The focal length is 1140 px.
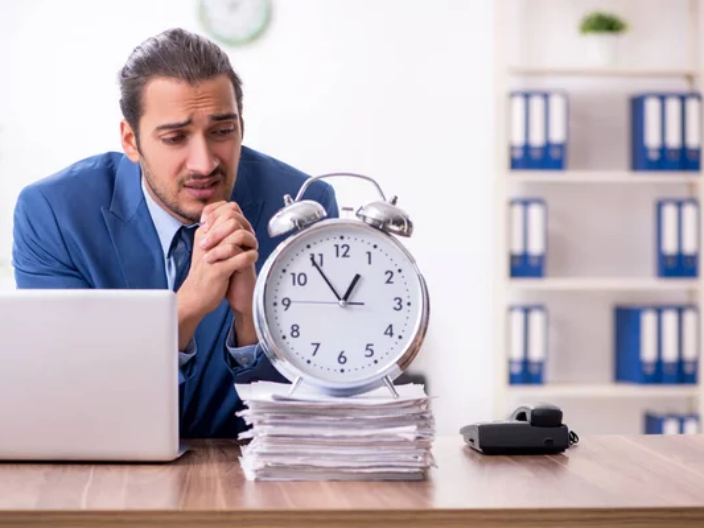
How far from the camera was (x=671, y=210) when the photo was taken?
4.46m

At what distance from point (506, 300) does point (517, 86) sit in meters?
0.89

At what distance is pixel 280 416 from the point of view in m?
1.47

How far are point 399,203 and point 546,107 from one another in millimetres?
802

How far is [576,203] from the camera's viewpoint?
4.77 meters

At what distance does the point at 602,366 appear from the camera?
480 centimetres

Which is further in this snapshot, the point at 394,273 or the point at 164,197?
the point at 164,197

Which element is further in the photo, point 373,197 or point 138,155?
point 373,197

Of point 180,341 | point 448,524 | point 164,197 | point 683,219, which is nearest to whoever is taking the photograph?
point 448,524

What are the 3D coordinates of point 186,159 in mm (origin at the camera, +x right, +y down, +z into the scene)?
(-312, -198, 2146)

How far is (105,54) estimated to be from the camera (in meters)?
4.68

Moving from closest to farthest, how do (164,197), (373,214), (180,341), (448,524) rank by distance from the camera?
1. (448,524)
2. (373,214)
3. (180,341)
4. (164,197)

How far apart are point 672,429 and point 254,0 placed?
7.90 feet

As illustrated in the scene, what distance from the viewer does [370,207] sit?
1549 mm

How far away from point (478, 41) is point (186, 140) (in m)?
2.84

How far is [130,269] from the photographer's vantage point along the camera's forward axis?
2.20 m

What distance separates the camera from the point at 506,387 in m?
4.41

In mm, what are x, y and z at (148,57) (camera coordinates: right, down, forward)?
(-397, -404, 2221)

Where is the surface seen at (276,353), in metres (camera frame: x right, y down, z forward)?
(-0.10, 0.12, 1.51)

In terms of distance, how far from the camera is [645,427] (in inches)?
187

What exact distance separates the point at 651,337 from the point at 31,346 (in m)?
3.33

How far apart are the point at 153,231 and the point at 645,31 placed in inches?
125

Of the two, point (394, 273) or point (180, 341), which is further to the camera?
point (180, 341)
